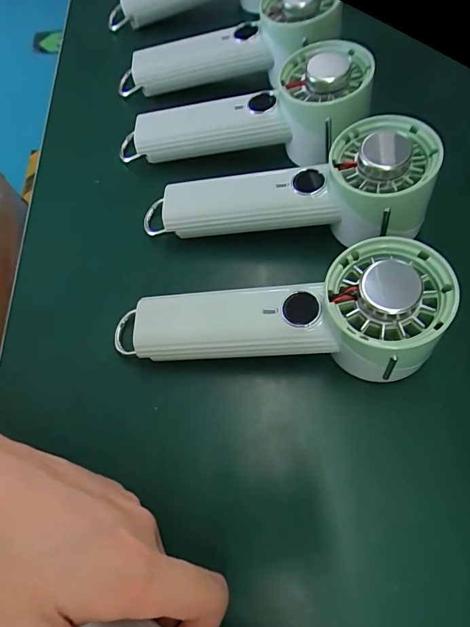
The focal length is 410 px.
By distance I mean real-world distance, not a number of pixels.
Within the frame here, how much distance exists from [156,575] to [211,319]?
0.13 metres

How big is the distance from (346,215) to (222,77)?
176mm

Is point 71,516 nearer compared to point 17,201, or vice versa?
point 71,516

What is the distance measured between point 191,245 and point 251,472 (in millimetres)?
192

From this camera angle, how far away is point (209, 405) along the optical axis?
11.68 inches

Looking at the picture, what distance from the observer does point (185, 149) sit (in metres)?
0.32

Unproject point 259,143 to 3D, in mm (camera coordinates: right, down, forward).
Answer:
(18, -127, 304)

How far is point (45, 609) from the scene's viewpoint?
0.14 m

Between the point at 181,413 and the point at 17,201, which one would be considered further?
the point at 17,201

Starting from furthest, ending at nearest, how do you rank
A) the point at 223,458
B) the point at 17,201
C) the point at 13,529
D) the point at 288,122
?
the point at 17,201 > the point at 223,458 > the point at 288,122 > the point at 13,529

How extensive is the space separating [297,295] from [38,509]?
6.28 inches

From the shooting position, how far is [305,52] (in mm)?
278

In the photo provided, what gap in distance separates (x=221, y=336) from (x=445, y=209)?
0.575 feet

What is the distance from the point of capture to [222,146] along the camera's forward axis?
31.2 centimetres

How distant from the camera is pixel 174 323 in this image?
245mm

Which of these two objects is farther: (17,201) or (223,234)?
(17,201)

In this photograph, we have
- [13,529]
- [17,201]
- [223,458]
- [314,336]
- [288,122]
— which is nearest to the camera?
[13,529]

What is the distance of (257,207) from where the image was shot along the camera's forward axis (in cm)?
26.5

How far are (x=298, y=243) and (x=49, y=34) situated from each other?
200.9cm

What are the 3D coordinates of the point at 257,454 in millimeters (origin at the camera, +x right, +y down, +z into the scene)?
(19, 116, 333)

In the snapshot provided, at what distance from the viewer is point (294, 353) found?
0.23m

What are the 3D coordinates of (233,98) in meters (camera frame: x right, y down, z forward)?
(-0.001, -0.161, 0.304)

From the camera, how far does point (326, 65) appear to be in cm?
27.6
